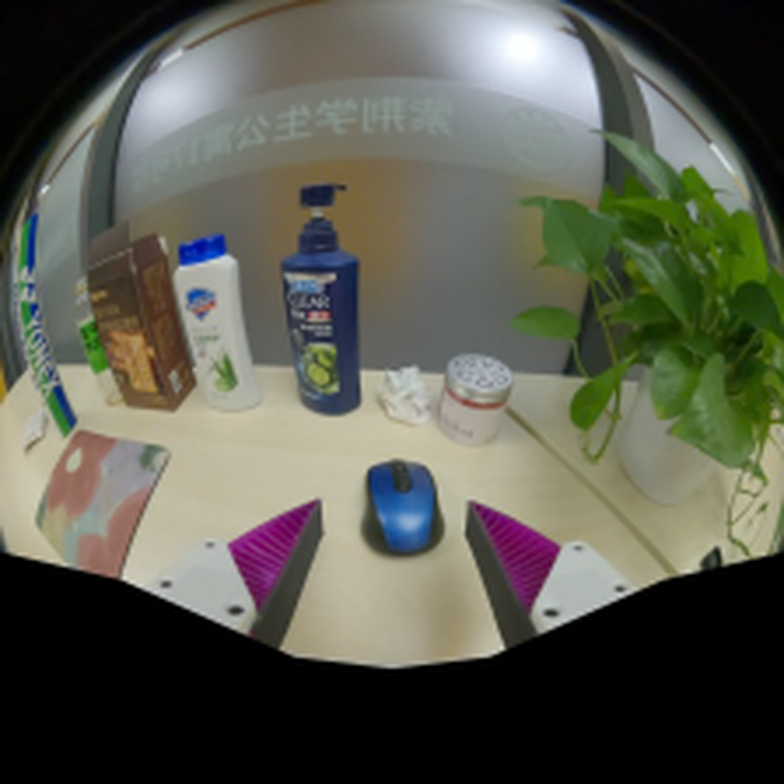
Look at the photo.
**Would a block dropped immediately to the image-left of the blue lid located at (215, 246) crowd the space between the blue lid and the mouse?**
No.

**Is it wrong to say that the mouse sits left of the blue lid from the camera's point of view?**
Yes.

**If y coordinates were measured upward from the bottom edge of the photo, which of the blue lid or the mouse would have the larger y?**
The blue lid.

